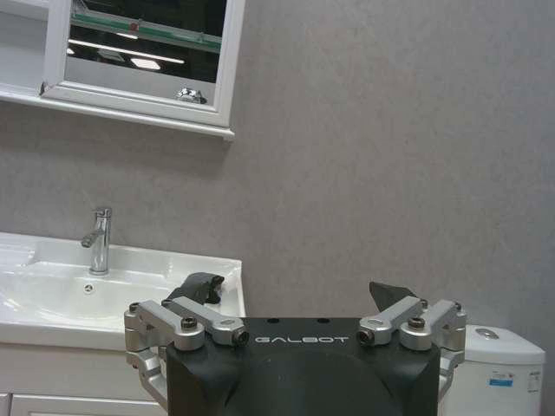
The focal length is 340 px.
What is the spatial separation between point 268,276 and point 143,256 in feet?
1.271

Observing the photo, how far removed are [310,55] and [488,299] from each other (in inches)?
40.72

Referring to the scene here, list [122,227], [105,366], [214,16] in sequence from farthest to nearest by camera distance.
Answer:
[122,227], [214,16], [105,366]

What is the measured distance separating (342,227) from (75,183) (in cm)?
81.7

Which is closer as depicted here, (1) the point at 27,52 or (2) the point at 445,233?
(1) the point at 27,52

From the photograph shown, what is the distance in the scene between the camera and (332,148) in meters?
1.061

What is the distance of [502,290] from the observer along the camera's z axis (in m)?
1.186

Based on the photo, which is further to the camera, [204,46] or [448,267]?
[448,267]

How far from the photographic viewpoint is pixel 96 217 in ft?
2.982

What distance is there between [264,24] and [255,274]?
2.499 ft

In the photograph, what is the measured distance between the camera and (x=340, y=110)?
104.9 cm

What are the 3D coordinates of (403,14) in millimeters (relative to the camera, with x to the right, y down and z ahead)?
(408, -608, 1036)

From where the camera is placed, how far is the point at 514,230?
1164mm

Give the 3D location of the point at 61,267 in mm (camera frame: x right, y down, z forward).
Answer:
(-594, 161, 949)

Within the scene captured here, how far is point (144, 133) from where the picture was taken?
3.240ft

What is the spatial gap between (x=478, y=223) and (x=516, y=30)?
2.075 feet

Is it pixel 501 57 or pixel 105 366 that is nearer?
pixel 105 366

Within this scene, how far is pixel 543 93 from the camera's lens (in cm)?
111.2

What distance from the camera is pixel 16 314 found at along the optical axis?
817mm

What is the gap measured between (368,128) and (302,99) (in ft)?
0.750

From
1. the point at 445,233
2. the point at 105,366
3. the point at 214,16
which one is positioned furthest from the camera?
the point at 445,233

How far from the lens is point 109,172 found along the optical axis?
3.241 feet

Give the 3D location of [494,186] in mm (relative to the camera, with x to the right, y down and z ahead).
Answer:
(756, -80, 1135)
